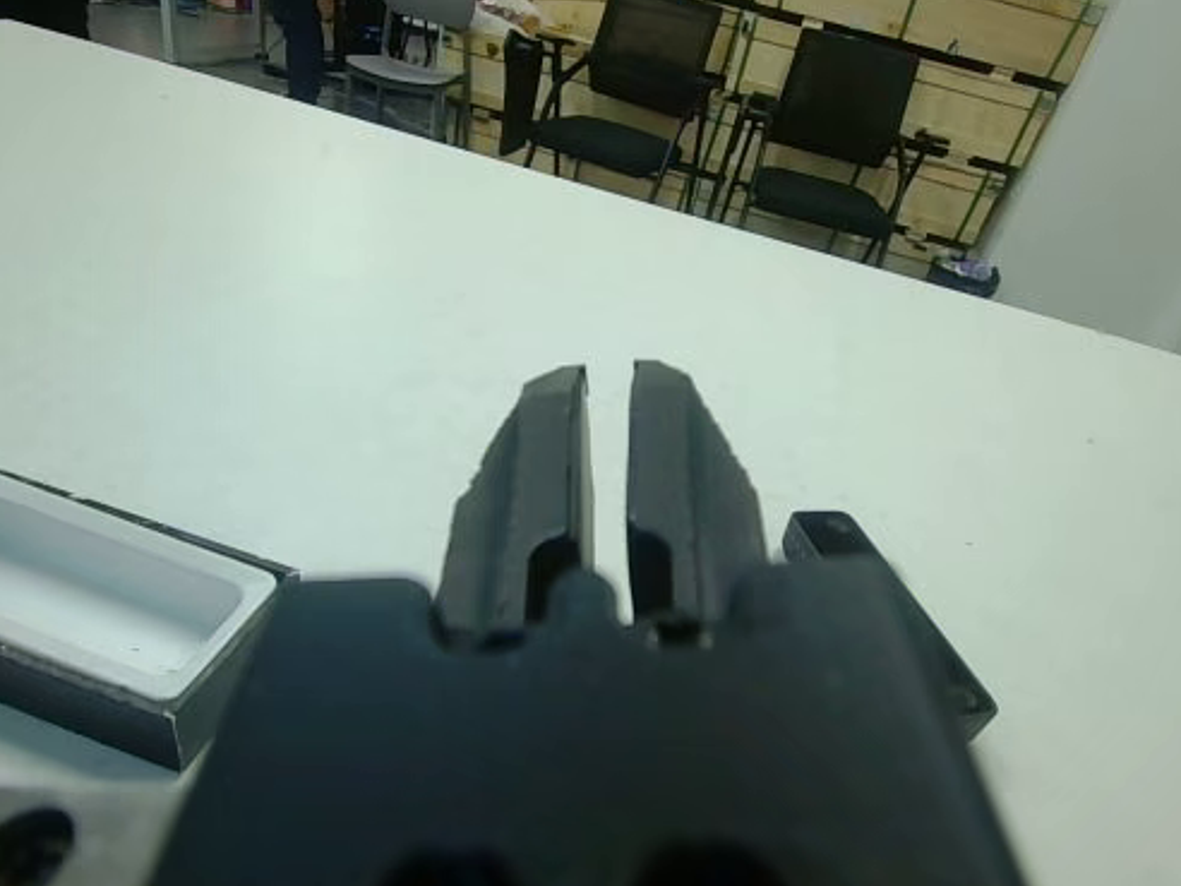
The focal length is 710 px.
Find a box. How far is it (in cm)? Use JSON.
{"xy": [97, 620], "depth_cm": 18.5}
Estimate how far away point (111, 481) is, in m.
0.234
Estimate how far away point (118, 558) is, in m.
0.188
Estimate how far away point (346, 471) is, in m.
0.262
